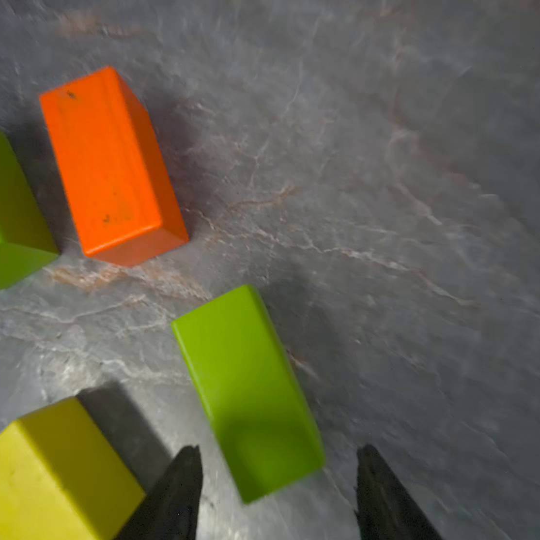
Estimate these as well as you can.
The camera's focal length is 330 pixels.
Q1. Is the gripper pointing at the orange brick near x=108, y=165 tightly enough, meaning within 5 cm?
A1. no

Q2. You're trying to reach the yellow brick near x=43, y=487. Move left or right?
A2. left

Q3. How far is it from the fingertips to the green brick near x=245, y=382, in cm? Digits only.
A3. 2.5

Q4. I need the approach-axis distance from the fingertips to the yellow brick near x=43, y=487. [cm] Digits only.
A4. 0.6

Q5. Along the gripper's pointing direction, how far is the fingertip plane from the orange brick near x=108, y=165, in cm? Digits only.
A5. 5.6

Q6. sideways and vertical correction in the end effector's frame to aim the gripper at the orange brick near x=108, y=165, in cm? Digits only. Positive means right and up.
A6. -5.8, 7.1

